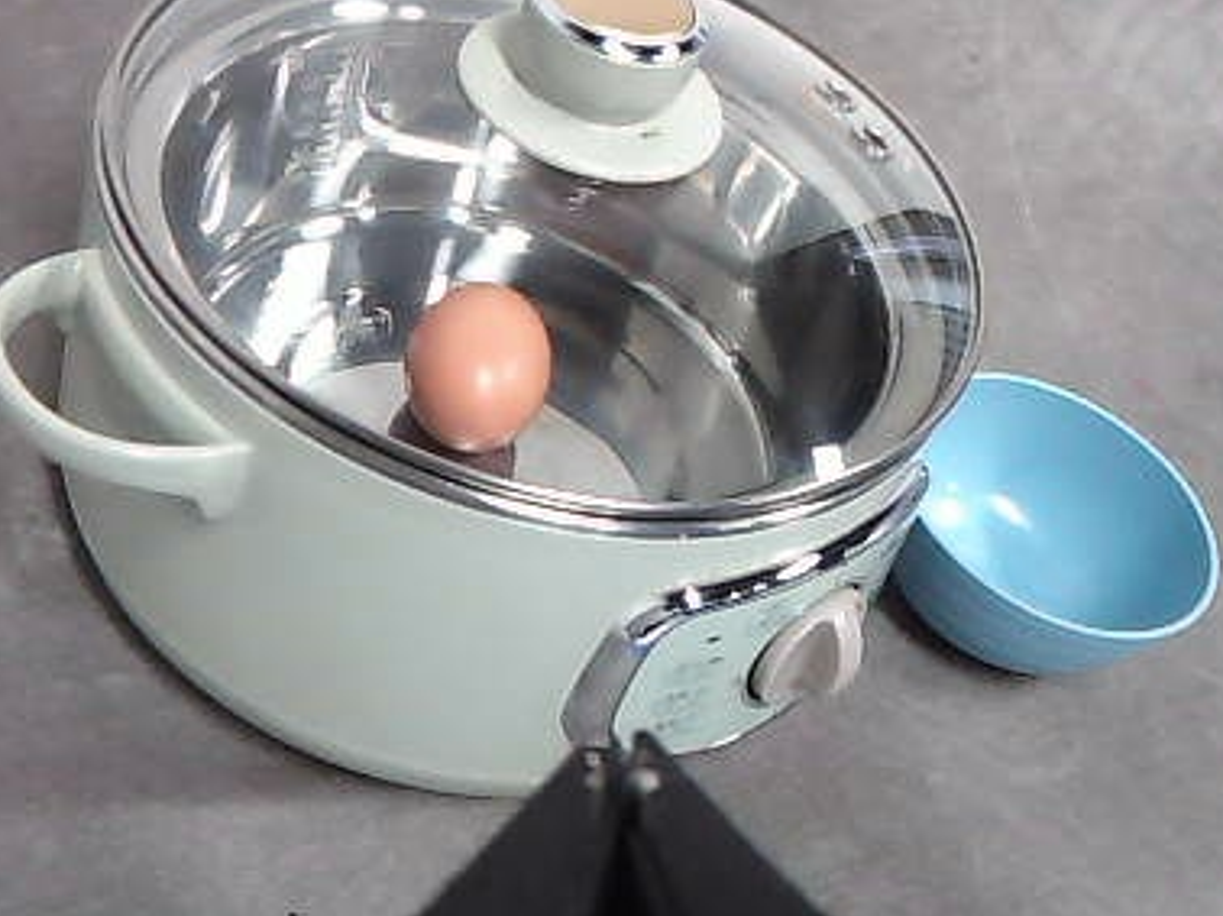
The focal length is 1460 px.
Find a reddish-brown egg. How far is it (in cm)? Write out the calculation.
Pixel: (483, 367)
Opposite edges: (406, 370), (551, 370)
Size in pixels = 551 - 406 = 145 px
True size ≈ 4.2 cm
Depth = focal length * true size / size in pixels = 1460 * 4.2 / 145 = 42.3 cm
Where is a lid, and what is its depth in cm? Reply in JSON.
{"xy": [791, 241], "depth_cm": 47.4}
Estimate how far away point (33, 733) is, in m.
0.393
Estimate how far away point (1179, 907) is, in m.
0.469
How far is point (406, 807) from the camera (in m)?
0.410
